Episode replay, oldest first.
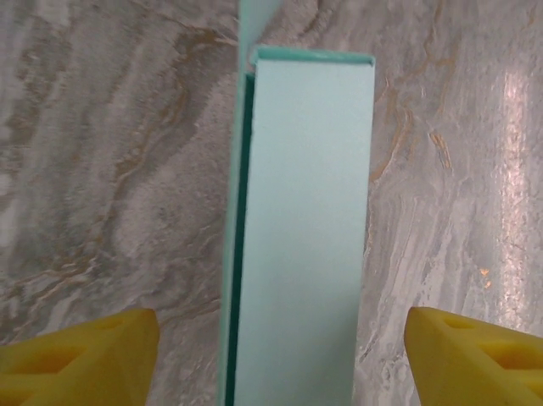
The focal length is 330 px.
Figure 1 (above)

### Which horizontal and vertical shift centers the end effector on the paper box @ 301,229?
0.01 metres to the right, 0.02 metres up

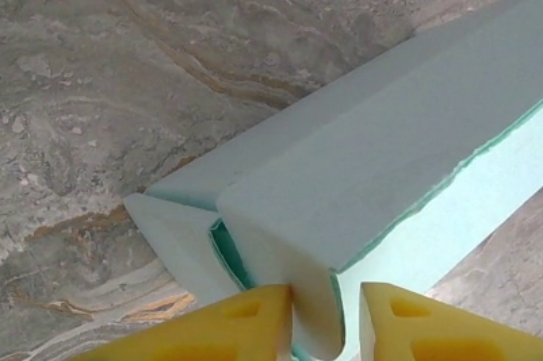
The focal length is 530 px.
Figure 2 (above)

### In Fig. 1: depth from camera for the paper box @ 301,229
around 0.11 metres

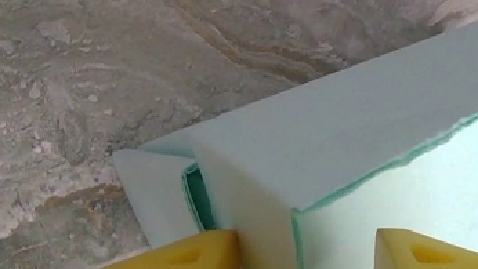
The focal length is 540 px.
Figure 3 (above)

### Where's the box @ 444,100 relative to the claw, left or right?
right

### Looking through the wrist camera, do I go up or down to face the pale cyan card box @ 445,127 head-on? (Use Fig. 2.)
up

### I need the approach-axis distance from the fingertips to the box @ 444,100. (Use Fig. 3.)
around 0.03 metres

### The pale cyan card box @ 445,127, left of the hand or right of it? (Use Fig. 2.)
right

